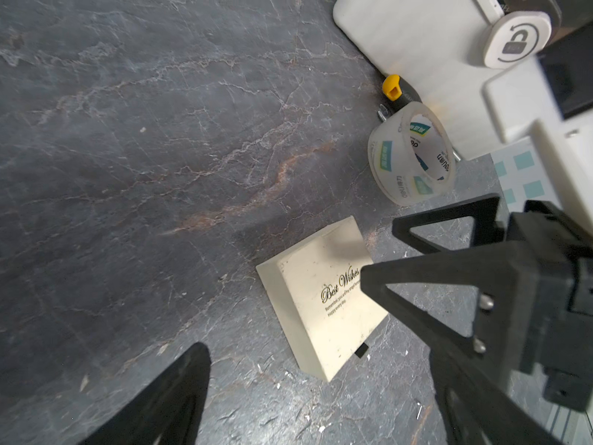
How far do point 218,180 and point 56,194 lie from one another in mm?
84

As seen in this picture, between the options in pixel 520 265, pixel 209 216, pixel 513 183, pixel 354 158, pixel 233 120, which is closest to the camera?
pixel 520 265

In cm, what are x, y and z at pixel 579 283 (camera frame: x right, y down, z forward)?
(10.7, 2.2, 8.5)

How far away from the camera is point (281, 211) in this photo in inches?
8.19

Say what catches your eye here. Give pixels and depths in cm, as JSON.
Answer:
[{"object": "tape roll", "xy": [410, 154], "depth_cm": 24.3}, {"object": "box", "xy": [321, 300], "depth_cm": 16.7}]

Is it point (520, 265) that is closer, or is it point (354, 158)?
point (520, 265)

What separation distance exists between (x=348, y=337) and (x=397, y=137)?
0.623 feet

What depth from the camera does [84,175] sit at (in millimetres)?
150

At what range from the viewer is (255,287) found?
184 mm

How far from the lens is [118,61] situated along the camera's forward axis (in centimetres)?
17.1

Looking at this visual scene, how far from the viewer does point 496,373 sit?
0.10 m

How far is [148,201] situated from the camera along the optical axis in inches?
6.41

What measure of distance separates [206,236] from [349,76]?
24.6cm

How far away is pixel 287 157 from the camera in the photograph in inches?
8.77

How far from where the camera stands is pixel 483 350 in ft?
0.35

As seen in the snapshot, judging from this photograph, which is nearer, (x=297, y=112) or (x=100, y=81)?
(x=100, y=81)

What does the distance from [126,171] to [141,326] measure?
0.09m

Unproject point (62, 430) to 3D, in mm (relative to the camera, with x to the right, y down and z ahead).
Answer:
(-106, 89, 126)
